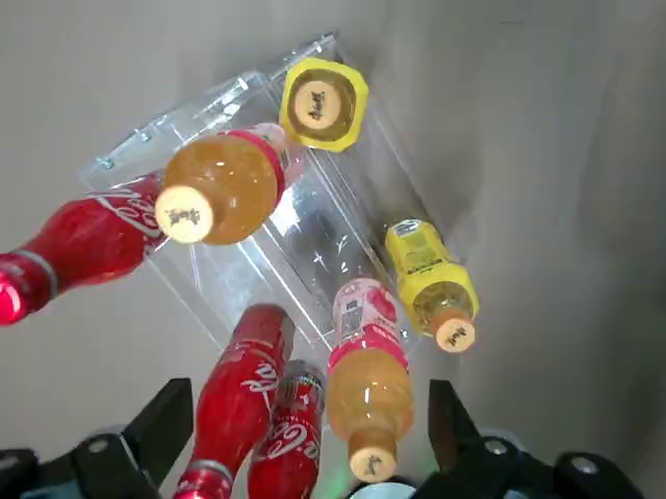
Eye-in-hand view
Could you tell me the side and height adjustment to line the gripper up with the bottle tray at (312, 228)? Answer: 0.025 meters to the left / 0.040 meters up
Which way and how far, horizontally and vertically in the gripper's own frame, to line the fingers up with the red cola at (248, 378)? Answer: 0.051 meters to the left / 0.046 meters down
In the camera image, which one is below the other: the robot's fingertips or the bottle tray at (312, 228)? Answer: the robot's fingertips
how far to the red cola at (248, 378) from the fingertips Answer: 0.128 meters
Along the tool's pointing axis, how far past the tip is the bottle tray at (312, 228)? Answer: 0.350 meters
